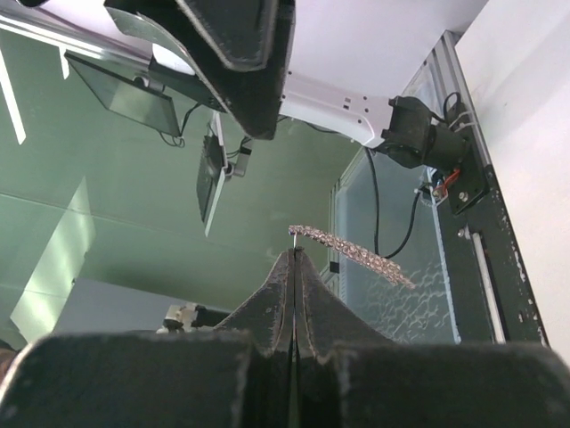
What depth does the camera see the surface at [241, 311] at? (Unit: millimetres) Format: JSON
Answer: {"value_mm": 89}
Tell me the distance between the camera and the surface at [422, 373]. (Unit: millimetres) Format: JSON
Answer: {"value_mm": 31}
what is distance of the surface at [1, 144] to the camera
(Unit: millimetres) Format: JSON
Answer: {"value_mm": 1382}
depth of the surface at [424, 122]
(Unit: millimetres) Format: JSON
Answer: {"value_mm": 539}
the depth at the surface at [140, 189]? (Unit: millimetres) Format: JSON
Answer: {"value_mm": 1535}
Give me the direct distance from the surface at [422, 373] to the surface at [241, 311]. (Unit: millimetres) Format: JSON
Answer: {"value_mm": 63}
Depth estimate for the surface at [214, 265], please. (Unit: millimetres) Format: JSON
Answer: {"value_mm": 1929}
